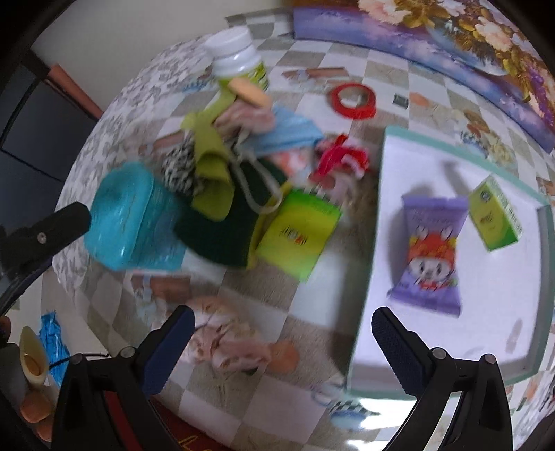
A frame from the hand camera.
Which sits closer to the camera, the surface at (134,397) or the surface at (272,217), in this frame?
Weighing the surface at (134,397) against the surface at (272,217) for camera distance, the nearer is the surface at (134,397).
i need the depth for the surface at (430,228)
From the viewpoint of this photo, the surface at (430,228) is 132 millimeters away.
Estimate the distance from the camera to the surface at (277,214).
The camera sees the surface at (277,214) at a depth of 167 millimeters.
How far is the surface at (277,214) away from the surface at (272,217)?
The distance of the surface at (277,214) from the surface at (272,217) is about 5 millimeters.
